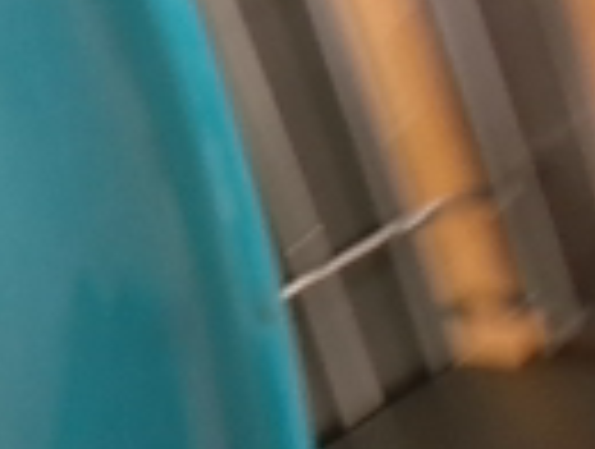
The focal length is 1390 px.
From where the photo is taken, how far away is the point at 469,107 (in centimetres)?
37.2

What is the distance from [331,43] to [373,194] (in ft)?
0.143

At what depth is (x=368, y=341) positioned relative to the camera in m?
0.395

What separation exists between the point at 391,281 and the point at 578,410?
6.7 cm

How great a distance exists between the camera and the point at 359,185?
1.275ft

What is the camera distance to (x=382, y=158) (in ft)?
1.283

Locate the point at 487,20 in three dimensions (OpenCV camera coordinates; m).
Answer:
(0.047, -0.051, 0.354)

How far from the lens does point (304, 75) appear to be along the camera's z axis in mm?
378

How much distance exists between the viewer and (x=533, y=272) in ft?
1.239

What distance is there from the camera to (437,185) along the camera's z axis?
398 millimetres

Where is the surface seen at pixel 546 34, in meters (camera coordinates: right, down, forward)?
(0.060, -0.046, 0.343)

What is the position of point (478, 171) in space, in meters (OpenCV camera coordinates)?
(0.048, -0.014, 0.379)

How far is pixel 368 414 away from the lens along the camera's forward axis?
0.397 metres

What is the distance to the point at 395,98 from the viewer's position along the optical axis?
1.284ft

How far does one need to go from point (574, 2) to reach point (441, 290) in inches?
4.00
